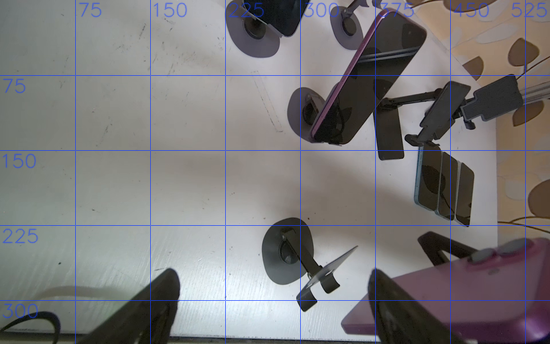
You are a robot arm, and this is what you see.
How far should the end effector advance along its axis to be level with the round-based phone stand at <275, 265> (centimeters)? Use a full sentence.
Depth-wise, along the approach, the round-based phone stand at <275, 265> lies in front of the fingers by 12.0 cm.
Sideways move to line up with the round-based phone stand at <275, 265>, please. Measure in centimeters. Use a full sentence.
I need to move sideways to line up with the round-based phone stand at <275, 265>, and the move is 0.3 cm to the right.
